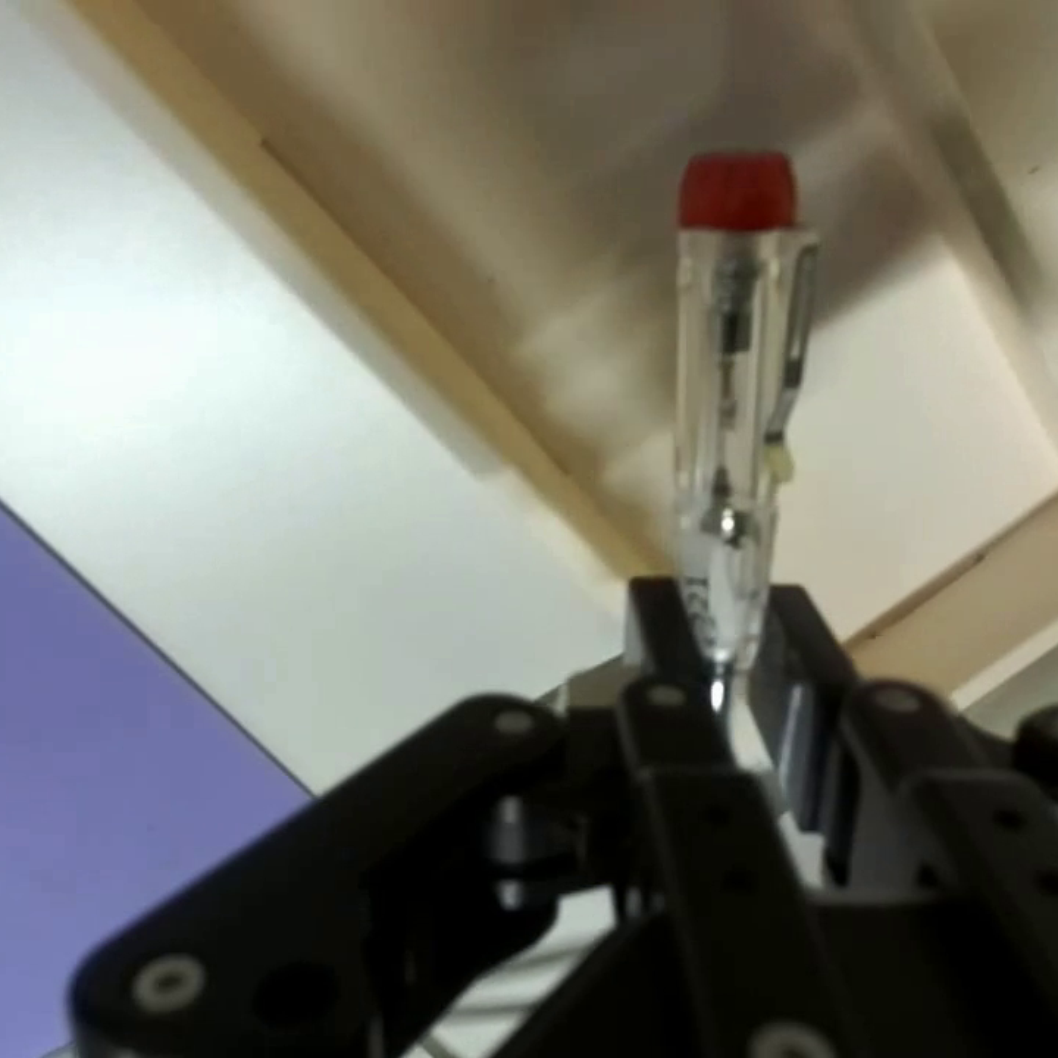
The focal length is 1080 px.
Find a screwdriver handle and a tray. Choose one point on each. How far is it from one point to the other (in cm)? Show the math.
Screwdriver handle: at (729, 381), depth ≈ 15.1 cm
Tray: at (378, 288), depth ≈ 18.9 cm
Gap in the image plane ≈ 5.9 cm
Depth gap = 18.9 - 15.1 = 3.8 cm
Total distance = √(gap in the image plane² + depth gap²) = √(5.9² + 3.8²) = 7.0 cm
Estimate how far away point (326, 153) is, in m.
0.17
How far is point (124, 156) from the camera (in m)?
0.17
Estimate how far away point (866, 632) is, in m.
0.24
